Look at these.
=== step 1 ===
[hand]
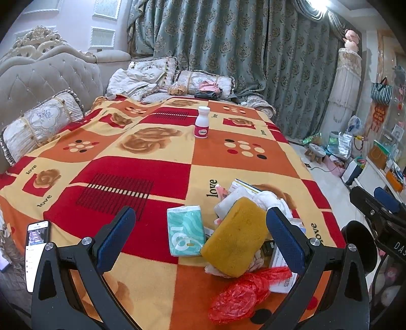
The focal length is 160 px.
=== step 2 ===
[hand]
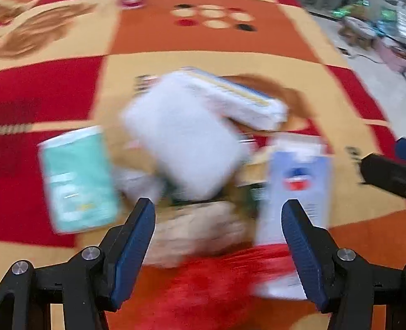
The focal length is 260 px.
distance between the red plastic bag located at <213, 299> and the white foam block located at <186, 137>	4.3 in
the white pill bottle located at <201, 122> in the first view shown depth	20.3 in
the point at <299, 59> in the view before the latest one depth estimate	57.2 in
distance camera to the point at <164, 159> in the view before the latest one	16.3 in
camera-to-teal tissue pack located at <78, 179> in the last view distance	7.0 in
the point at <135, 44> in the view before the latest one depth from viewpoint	62.0 in
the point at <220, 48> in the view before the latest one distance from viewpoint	58.3 in
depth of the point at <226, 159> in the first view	17.5 in
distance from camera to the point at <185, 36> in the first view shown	56.8 in
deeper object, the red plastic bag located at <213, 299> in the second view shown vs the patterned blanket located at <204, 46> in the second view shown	the patterned blanket
